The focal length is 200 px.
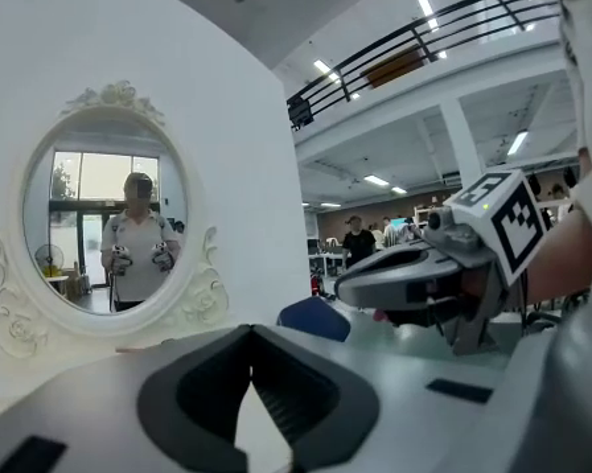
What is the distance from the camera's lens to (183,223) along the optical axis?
0.507 m

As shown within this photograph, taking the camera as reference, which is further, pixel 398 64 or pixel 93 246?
pixel 398 64

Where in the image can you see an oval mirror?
(109, 225)

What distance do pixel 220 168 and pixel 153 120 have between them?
25.8 centimetres

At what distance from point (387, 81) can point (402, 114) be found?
2.102ft

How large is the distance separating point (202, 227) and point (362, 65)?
3.138m

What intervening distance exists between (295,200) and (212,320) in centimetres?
64.3

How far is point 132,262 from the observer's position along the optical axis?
42.0 cm

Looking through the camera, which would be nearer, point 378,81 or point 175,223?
point 175,223

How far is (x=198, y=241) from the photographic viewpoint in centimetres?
52.7

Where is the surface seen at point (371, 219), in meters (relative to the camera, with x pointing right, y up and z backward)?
(2.046, 0.426, -5.400)

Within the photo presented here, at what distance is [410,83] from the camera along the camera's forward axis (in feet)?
5.980

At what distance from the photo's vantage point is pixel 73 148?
0.284 meters

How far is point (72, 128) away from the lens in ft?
0.865

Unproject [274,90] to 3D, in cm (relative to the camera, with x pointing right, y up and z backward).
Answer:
(-8.2, 77.2, -90.7)

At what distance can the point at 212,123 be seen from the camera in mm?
587

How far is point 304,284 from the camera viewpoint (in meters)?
0.970

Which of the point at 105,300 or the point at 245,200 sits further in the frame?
the point at 245,200
